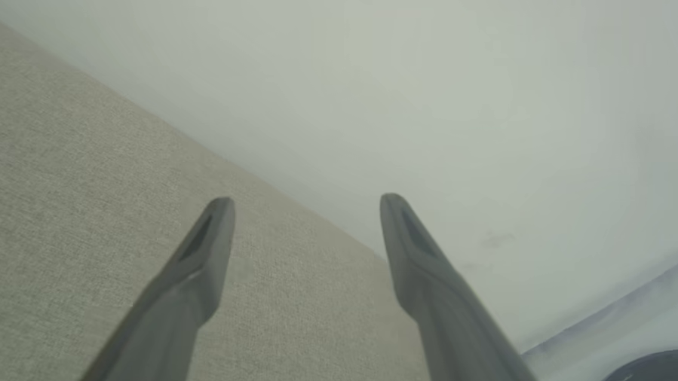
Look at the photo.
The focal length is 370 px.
From the camera's viewpoint, is the point at [367, 178] closer in than the point at [194, 242]? Yes or no?
No.
How far into the scene is the point at [31, 51], counting from the camera?
About 32.2 centimeters.
What is the depth value of the point at [395, 2]?
About 55.7 centimeters.
What distance separates the point at [447, 147] from the camera?
About 71.7 centimeters.
Which sits closer to the camera, the point at [576, 301] or the point at [467, 89], in this frame?
The point at [467, 89].
Length of the straight line joining the point at [194, 242] and the point at [447, 147]?
About 68.1 centimeters.
